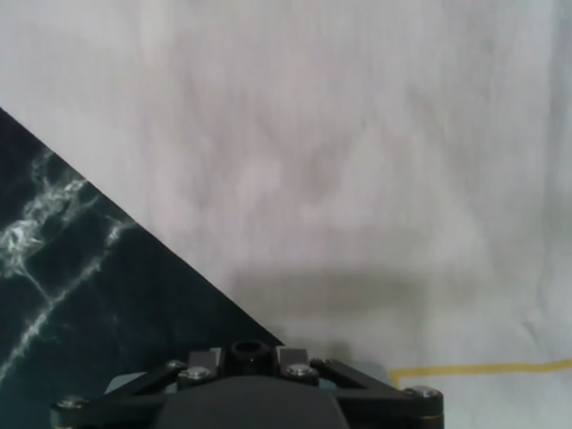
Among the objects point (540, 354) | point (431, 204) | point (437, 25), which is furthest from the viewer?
point (540, 354)

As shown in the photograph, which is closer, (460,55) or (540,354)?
(460,55)

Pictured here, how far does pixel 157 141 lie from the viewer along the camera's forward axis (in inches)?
11.56

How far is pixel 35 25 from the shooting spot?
0.904 feet

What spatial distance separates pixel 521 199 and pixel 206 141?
0.598 feet

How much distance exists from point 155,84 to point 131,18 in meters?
0.035

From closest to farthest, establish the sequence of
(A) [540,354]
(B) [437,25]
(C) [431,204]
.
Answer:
1. (B) [437,25]
2. (C) [431,204]
3. (A) [540,354]

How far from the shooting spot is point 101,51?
28.2 centimetres

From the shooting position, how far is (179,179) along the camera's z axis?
0.981 feet

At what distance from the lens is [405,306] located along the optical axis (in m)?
0.325

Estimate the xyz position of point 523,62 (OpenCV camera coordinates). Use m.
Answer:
(0.129, -0.082, 0.300)

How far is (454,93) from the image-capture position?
11.87 inches

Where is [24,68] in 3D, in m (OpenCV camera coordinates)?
(-0.139, -0.078, 0.280)

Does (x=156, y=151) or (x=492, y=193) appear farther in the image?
(x=492, y=193)

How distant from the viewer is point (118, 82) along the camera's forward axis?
28.6cm

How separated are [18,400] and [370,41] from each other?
0.293 metres

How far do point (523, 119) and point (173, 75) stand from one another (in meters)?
0.195

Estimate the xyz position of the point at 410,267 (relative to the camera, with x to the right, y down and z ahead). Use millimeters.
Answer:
(73, 31, 321)

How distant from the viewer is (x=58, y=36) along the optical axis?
278mm

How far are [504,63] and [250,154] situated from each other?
146mm

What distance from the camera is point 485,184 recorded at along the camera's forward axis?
0.314 metres

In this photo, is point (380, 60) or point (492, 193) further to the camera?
point (492, 193)

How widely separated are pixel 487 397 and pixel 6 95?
1.083 ft
